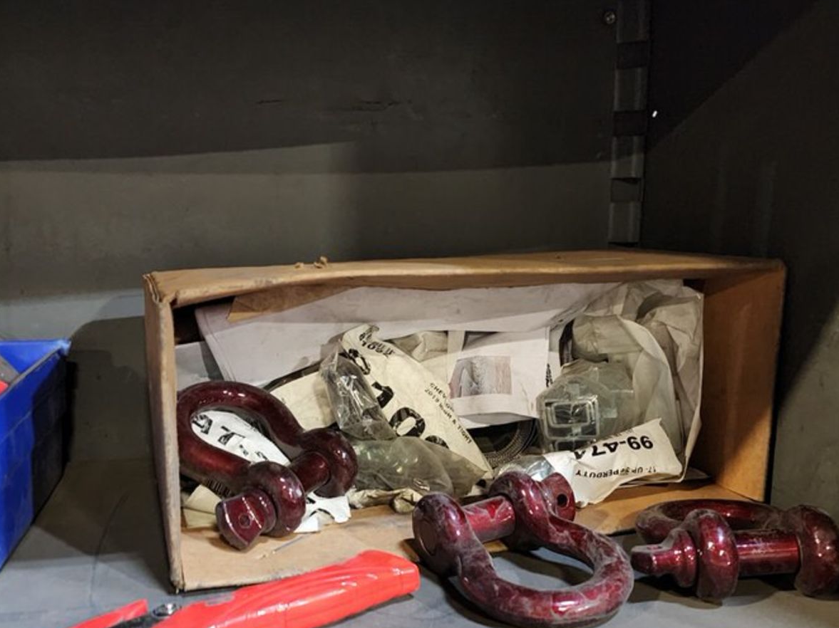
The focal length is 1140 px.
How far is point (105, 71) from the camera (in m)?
0.618
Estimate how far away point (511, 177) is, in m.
0.686
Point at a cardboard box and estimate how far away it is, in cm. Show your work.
Position in the image: (384, 530)
Edges: (155, 426), (773, 349)
Apparent size = sqrt((773 - 155)**2 + (426 - 349)**2) = 623 px
True size ~ 29.2 cm
Depth = focal length * true size / apparent size = 1140 * 29.2 / 623 = 53.4 cm
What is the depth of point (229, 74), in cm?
63.3
